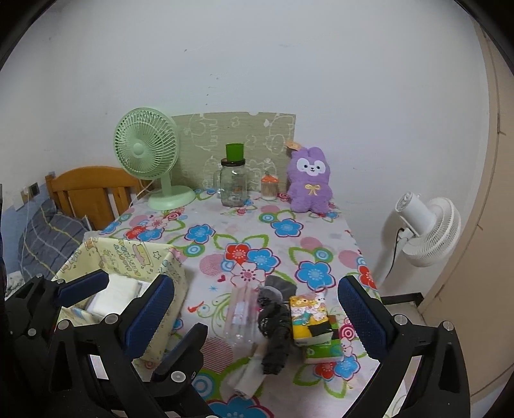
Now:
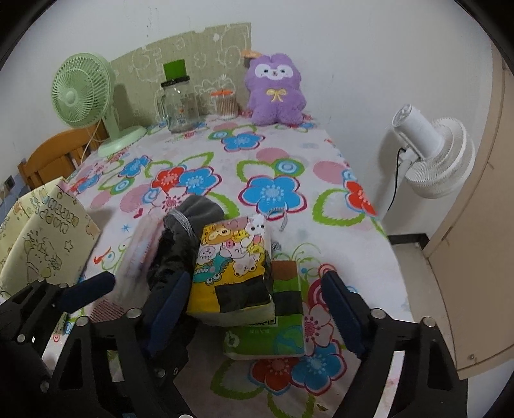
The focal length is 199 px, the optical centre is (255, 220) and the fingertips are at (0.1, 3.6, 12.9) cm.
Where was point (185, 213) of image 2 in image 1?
[275, 288]
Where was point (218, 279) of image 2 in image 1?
[308, 323]
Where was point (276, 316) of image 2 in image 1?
[330, 340]
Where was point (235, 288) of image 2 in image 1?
[316, 327]
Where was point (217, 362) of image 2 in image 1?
[295, 368]
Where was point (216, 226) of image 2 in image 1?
[299, 297]
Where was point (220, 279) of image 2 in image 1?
[309, 323]
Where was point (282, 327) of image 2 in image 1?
[333, 345]
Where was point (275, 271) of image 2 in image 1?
[330, 319]
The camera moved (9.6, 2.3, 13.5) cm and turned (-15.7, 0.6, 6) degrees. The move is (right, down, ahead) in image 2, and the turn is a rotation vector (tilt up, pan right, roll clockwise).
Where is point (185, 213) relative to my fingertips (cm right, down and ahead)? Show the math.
Match in image 1: (275, 288)
Lens distortion: small
Corrected for the turn = (275, 288) rotated by (15.7, -0.6, -6) degrees = (276, 229)
Disparity in x = 276 - 185 = 91 px
Pixels from centre = 276 - 255 = 21 px
Depth = (focal length * move right - pixels from centre * move ahead) / disparity = (199 * 9.6 - 21 * 13.5) / 91 = (1910.4 - 283.5) / 91 = 1626.9 / 91 = 17.9 cm
Right of the camera: about -6.6 cm
Down from the camera: about -0.7 cm
From the fingertips = (right, down, depth) - fingertips = (-6.6, -0.7, 17.9) - (0.1, 3.6, 12.9) = (-6.7, -4.3, 5.0) cm
Between the fingers? no
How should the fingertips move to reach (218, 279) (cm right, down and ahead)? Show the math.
Match in image 1: (308, 323)
Lens distortion: too large to triangulate
Depth: about 11.2 cm
Right of the camera: about -2.2 cm
Down from the camera: about 3.5 cm
From the fingertips = (right, down, depth) - fingertips = (-2.2, 3.5, 11.2) - (0.1, 3.6, 12.9) = (-2.3, -0.1, -1.7) cm
Between the fingers? maybe
